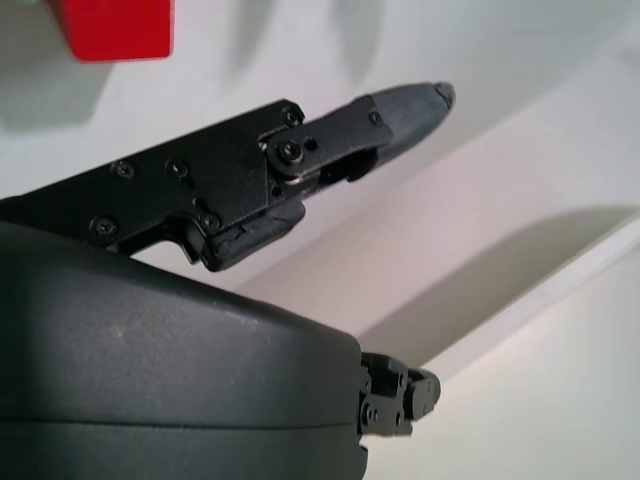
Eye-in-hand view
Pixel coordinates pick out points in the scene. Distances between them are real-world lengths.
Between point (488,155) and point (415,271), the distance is 322 mm.
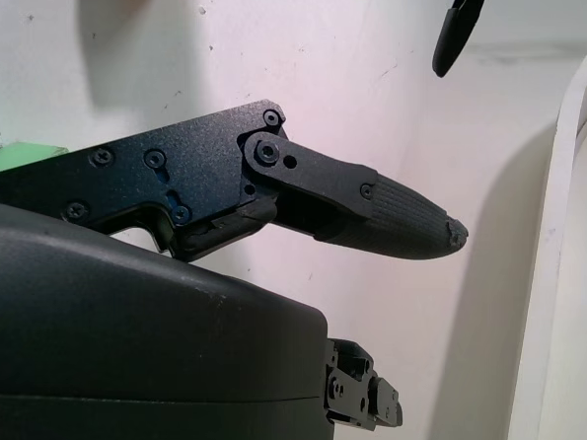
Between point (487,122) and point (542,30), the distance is 338 mm.
